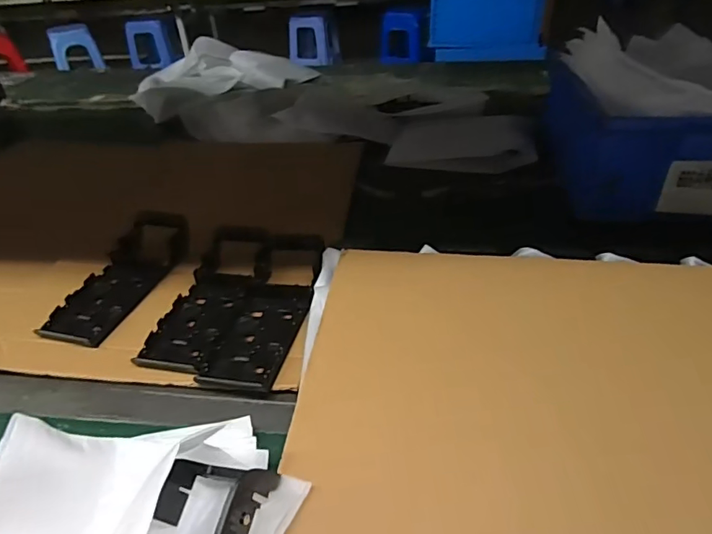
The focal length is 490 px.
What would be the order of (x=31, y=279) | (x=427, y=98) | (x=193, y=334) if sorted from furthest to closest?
(x=427, y=98), (x=31, y=279), (x=193, y=334)

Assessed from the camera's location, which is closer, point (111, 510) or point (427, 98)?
point (111, 510)

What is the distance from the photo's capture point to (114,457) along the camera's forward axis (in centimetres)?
37.6

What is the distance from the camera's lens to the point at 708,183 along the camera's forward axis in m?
0.623

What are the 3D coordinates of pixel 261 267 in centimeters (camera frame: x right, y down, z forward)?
(-11.6, 0.0, 60.5)

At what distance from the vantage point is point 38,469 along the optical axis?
33.2 cm

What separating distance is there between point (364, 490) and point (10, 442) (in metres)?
0.241

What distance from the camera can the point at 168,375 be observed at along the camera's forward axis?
1.623 feet

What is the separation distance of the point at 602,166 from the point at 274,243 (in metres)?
0.425

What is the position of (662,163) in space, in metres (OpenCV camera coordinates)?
(0.383, -0.130, 0.616)

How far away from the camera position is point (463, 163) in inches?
32.98

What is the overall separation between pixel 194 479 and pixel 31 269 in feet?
1.421

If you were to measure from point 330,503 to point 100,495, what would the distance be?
172 millimetres

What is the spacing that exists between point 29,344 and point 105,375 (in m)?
0.105

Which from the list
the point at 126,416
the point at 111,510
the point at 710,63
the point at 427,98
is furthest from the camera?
the point at 427,98

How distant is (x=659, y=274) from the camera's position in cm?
52.0

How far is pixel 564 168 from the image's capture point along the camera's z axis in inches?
27.91

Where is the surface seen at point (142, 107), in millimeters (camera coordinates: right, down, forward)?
(-498, -372, 1144)

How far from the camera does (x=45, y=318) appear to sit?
1.849ft

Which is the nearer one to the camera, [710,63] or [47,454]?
[47,454]

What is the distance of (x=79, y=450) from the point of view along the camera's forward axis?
354 mm

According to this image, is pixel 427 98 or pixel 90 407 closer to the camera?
pixel 90 407

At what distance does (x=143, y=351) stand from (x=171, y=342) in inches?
1.14
